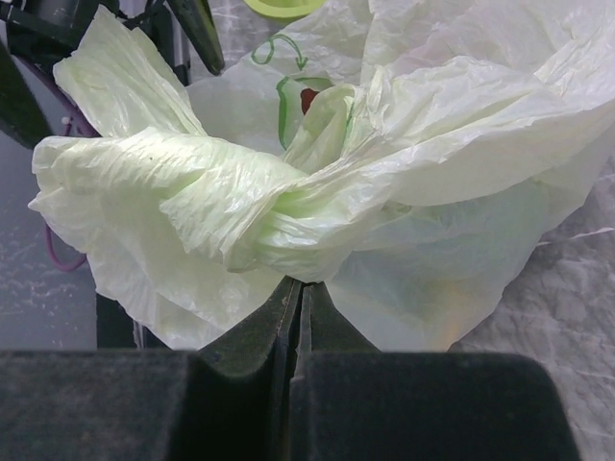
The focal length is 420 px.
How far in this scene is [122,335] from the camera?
39.6 cm

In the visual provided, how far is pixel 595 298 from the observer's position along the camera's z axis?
26.6 cm

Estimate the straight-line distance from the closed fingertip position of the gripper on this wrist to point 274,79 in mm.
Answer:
140

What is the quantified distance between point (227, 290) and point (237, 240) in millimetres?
51

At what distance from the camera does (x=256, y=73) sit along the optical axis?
0.785ft

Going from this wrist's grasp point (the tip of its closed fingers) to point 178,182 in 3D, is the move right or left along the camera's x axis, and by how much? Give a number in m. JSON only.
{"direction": "left", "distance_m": 0.035}

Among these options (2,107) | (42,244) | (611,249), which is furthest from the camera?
(42,244)

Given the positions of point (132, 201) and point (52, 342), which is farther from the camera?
point (52, 342)

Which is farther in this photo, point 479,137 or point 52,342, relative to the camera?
point 52,342

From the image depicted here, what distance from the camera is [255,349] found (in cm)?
8.1

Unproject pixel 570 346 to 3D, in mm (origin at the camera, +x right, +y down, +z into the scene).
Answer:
(172, 76, 266)

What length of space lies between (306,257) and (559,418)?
0.090 m

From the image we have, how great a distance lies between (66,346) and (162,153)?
15.18 inches

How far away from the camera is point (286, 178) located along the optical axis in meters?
0.116

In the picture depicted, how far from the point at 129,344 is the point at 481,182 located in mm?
366

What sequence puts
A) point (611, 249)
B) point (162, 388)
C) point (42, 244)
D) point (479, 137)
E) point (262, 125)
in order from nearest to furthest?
1. point (162, 388)
2. point (479, 137)
3. point (262, 125)
4. point (611, 249)
5. point (42, 244)

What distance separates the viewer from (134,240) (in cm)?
14.5

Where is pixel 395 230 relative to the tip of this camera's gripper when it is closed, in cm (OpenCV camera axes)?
(3.4, -1.8, 0.5)

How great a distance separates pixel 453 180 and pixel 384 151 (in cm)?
2.2

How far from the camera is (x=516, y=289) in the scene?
0.285m

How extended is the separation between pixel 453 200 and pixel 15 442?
0.386ft

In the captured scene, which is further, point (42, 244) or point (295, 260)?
point (42, 244)

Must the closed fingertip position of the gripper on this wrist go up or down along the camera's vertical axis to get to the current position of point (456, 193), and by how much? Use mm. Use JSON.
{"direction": "up", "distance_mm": 29}

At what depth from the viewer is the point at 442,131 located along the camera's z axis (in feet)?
0.387

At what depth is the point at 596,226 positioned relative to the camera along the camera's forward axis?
274 millimetres

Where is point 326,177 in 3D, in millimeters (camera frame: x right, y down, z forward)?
(5, -15, 114)

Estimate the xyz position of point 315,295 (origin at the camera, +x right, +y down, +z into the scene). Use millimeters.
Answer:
(2, 18, 117)
